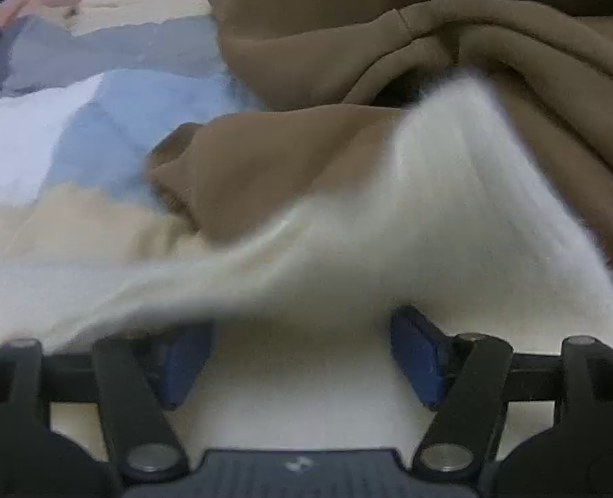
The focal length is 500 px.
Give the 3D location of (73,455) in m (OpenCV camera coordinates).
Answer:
(-0.030, 0.027, 0.056)

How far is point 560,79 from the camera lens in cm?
20.2

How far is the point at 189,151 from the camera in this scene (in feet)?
0.830

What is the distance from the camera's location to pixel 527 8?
0.702ft

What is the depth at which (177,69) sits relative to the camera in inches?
15.86

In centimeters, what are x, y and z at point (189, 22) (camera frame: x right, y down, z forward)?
(-12.7, -24.2, 48.9)

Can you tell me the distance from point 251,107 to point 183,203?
4.67 inches

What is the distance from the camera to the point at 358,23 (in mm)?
279

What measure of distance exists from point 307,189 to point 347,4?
0.468 feet

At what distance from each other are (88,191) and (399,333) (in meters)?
0.219

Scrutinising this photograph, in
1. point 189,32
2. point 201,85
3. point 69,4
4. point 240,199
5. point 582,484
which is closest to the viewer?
point 582,484

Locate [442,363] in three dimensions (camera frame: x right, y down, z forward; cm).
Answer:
(2.9, 2.5, 10.2)

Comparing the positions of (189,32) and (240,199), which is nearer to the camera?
(240,199)

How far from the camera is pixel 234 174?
240mm

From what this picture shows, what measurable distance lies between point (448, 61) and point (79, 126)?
281 mm

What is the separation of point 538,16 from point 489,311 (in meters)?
0.165

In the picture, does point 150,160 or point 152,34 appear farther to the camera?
point 152,34

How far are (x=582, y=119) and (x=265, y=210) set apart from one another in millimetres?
155

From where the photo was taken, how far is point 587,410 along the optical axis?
0.063 metres

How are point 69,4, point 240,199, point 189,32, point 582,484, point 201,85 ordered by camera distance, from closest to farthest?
1. point 582,484
2. point 240,199
3. point 201,85
4. point 189,32
5. point 69,4

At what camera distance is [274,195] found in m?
0.238

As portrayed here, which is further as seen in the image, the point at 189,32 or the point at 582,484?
the point at 189,32

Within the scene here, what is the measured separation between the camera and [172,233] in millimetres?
254
